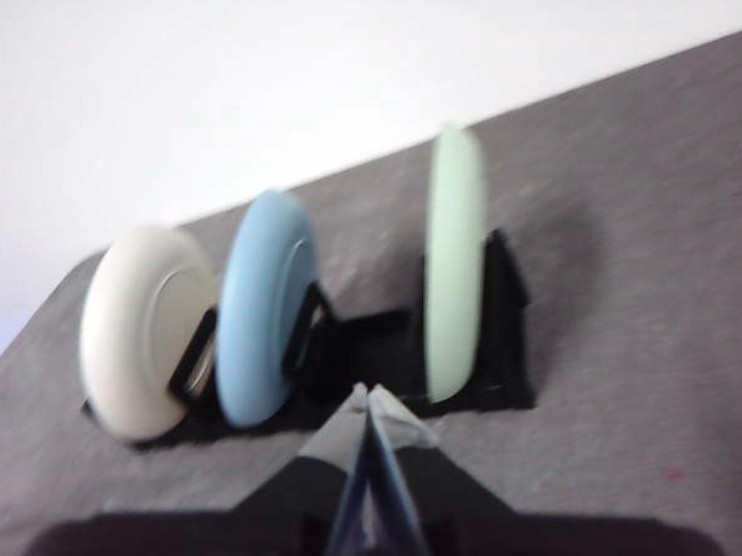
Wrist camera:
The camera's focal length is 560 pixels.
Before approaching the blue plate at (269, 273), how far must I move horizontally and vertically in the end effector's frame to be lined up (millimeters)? 68 left, then 53 down
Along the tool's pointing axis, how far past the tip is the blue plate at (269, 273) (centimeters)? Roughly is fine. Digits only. 25
